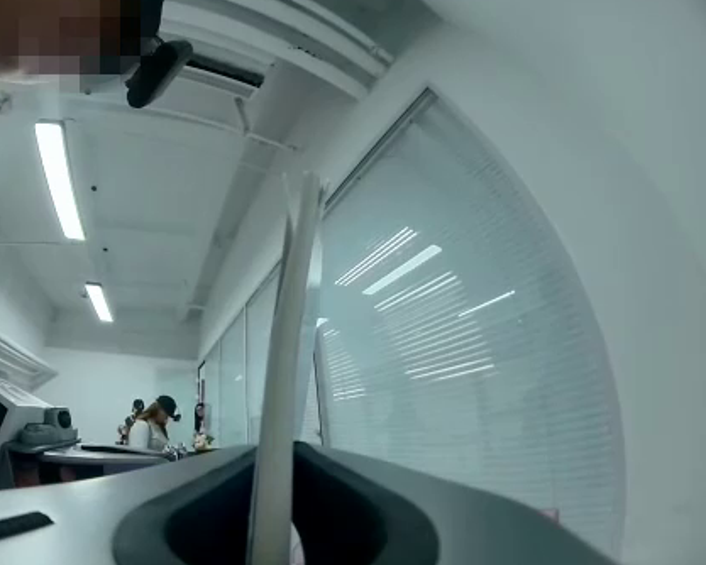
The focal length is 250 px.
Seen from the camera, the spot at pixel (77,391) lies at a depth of 7.7 feet.
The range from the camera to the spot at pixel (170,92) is 4.4 feet.
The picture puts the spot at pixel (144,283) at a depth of 10.1 feet.
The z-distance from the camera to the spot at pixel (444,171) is 2.9 feet.
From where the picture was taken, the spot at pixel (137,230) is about 7.5 feet away.
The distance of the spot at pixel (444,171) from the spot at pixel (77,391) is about 17.6 feet.
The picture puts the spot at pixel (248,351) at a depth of 6.5 feet.
